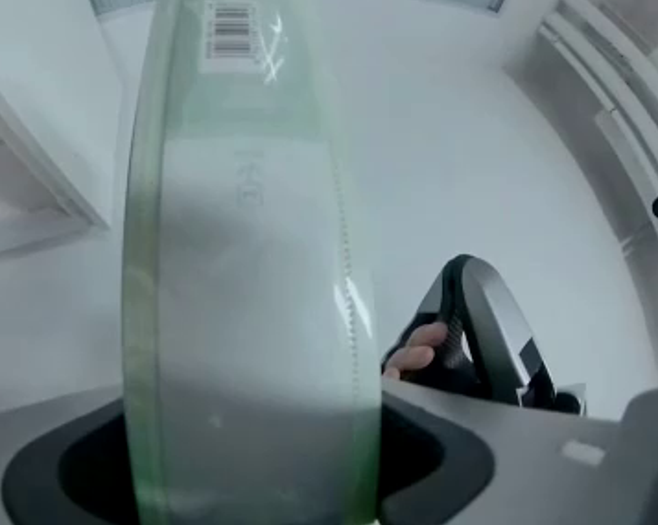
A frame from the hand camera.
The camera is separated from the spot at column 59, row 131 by 30.1 centimeters.
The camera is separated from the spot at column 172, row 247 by 7.0 centimeters.
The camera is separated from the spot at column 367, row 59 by 106.5 centimeters.
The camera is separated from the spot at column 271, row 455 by 7.2 centimeters.
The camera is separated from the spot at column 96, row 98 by 45.7 centimeters.
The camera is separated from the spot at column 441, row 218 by 89.2 centimeters.
